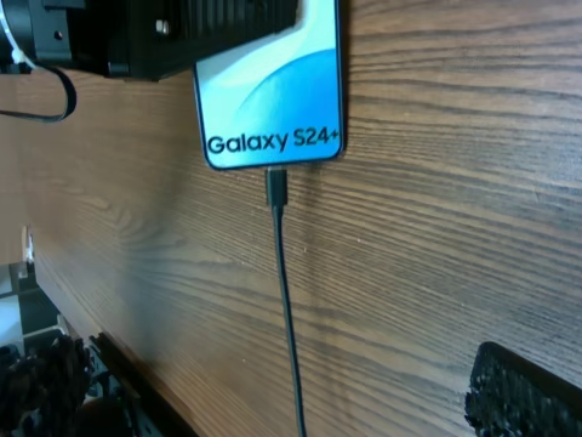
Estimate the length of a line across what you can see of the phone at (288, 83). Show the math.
Actual span ≈ 7.7 cm
Endpoints: (197, 87), (341, 81)
Span in the image = sqrt((341 - 197)^2 + (87 - 81)^2) = 144 px
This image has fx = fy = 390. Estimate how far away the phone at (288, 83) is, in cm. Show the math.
Depth = focal length * actual span / span in the image = 390 * 7.7 / 144 = 20.9 cm
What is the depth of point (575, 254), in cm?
14.9
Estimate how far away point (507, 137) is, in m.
0.16
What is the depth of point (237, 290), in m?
0.31
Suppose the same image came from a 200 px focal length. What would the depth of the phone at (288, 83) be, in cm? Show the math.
Depth = focal length * actual span / span in the image = 200 * 7.7 / 144 = 10.7 cm
